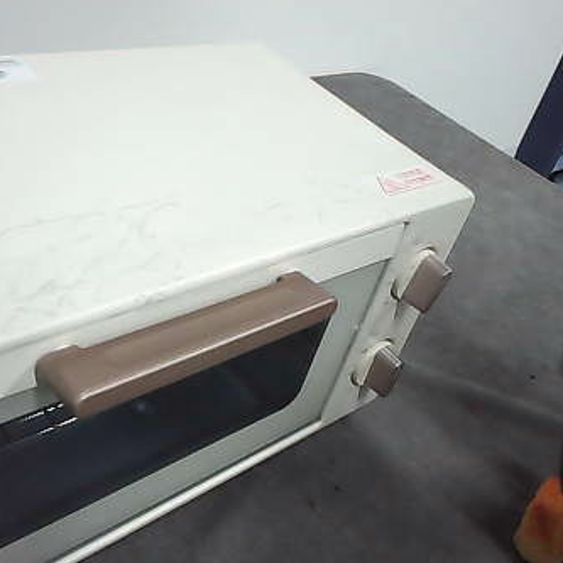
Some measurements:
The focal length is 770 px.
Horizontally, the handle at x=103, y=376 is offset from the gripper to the left.
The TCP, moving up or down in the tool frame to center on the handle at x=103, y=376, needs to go 5.9 centimetres down.
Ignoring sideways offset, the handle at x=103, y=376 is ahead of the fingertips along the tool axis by 14.3 centimetres.
